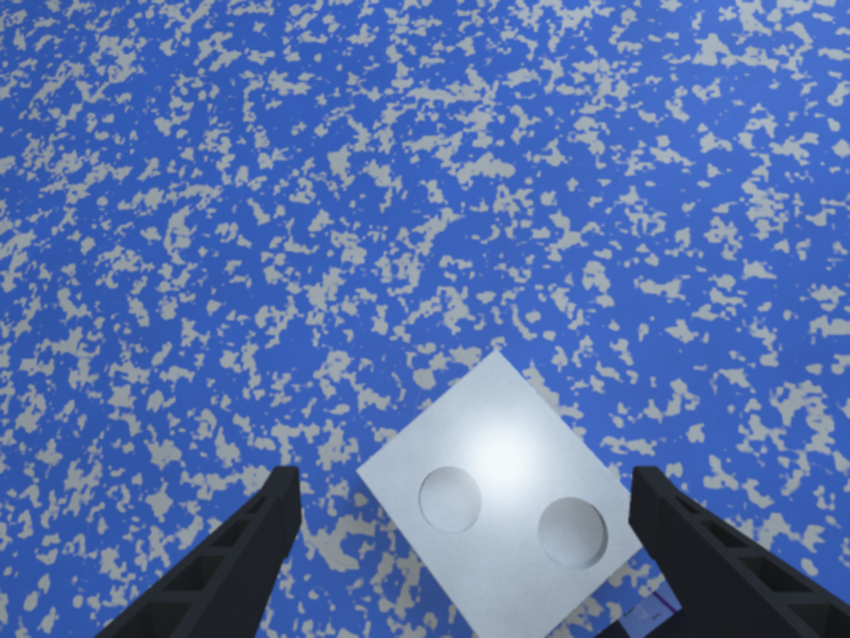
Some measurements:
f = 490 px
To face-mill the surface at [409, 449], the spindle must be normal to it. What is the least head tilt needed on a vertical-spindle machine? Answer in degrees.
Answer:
0°.
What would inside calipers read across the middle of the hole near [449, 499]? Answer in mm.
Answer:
24 mm.
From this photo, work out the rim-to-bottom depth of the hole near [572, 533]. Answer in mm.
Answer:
9 mm.
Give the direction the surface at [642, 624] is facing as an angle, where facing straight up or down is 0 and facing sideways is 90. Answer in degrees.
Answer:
90°.
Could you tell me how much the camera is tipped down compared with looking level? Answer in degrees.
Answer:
72°.
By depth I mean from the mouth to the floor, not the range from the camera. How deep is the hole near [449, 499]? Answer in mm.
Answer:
5 mm.
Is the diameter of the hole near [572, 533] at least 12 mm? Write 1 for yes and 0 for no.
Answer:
1
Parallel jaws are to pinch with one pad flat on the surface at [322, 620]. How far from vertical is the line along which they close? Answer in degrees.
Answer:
0°.
